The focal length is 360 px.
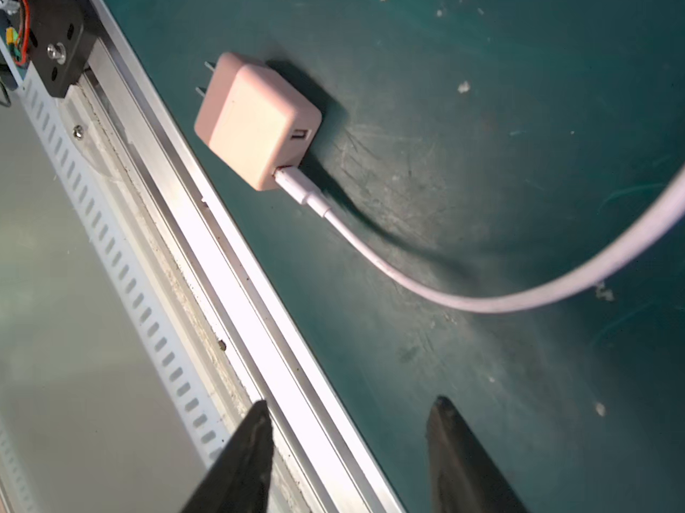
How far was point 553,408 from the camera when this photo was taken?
0.472 ft

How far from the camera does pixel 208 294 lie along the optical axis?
23.2 centimetres

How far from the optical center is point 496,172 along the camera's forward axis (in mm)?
134

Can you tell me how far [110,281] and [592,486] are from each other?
1.010ft

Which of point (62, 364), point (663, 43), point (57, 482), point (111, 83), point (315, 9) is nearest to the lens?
point (663, 43)

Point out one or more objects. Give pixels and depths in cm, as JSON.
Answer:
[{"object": "pink charger block", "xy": [258, 121], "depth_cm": 15.0}]

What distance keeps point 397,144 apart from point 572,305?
86 millimetres

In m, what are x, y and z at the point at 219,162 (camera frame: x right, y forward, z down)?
(-0.069, 0.201, -0.051)

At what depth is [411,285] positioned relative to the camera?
152 mm

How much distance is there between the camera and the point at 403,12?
5.35 inches

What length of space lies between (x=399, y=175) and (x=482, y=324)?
0.066 m

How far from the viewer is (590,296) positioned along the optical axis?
0.422 feet

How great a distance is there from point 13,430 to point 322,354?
1.517 feet

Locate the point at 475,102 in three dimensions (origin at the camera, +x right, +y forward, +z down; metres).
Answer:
(0.050, 0.131, -0.054)

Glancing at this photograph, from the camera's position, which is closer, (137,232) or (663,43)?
(663,43)

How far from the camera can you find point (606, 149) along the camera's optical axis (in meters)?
0.116

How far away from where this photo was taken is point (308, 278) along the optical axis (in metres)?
0.188

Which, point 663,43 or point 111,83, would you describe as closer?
point 663,43
